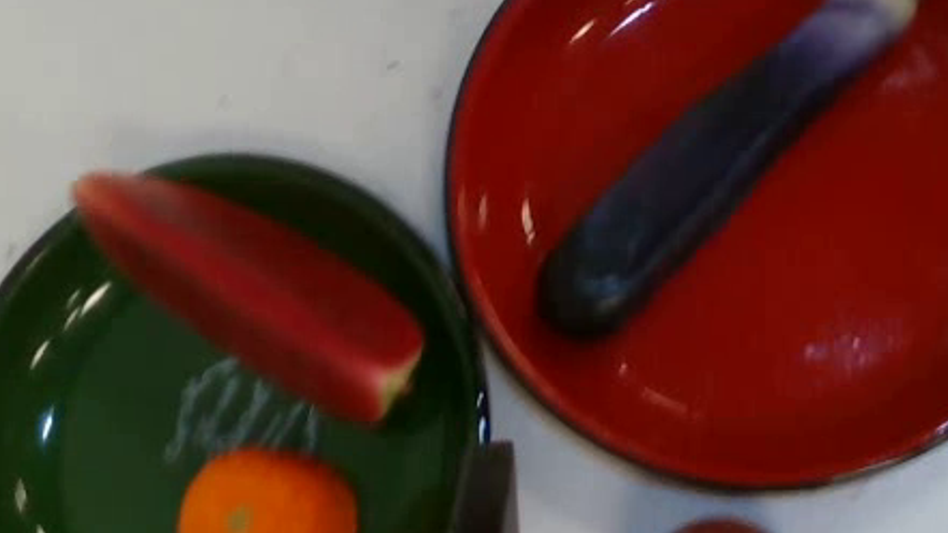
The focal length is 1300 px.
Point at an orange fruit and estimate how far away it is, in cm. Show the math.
Location: (263, 523)
Opposite edges: (179, 523), (357, 523)
Size in the image = 357 - 179 = 178 px
Real size ≈ 7.0 cm
Depth = focal length × real size / size in the image = 1300 × 7.0 / 178 = 51.1 cm
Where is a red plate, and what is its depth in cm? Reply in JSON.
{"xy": [903, 336], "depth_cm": 50.0}
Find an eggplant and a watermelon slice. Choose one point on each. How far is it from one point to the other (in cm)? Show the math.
Eggplant: pixel (721, 153), depth ≈ 49.5 cm
Watermelon slice: pixel (250, 291), depth ≈ 46.6 cm
Offset in the image plane ≈ 18.0 cm
Depth offset = 49.5 - 46.6 = 2.9 cm
Straight-line distance = √(offset in the image plane² + depth offset²) = √(18.0² + 2.9²) = 18.2 cm
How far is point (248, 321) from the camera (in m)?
0.47
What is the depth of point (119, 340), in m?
0.54
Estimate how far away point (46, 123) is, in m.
0.58
